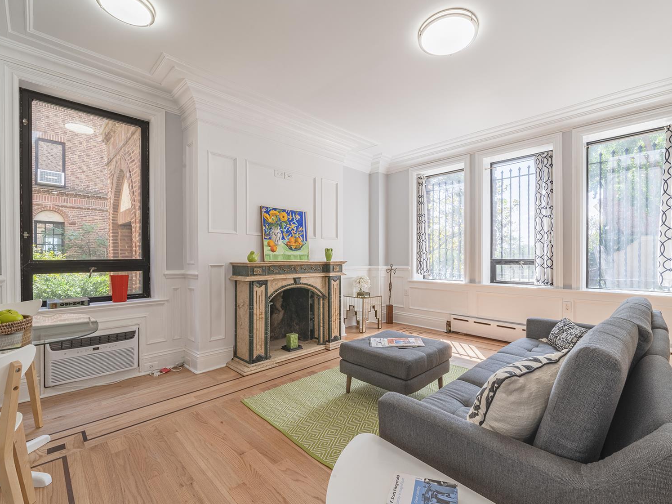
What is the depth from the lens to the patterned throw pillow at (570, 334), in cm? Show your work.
Edge pixels: (575, 323), (554, 348)
Real size across the line of sight ≈ 27.2 cm
Apparent size = √((575 - 554)² + (348 - 323)²) = 33 px
Focal length ≈ 320 px
Distance = focal length × real size / apparent size = 320 × 27.2 / 33 = 263.8 cm
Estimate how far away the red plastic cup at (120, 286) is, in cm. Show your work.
Edge pixels: (119, 273), (119, 302)
Real size across the line of sight ≈ 28.2 cm
Apparent size = 302 - 273 = 29 px
Distance = focal length × real size / apparent size = 320 × 28.2 / 29 = 311.2 cm
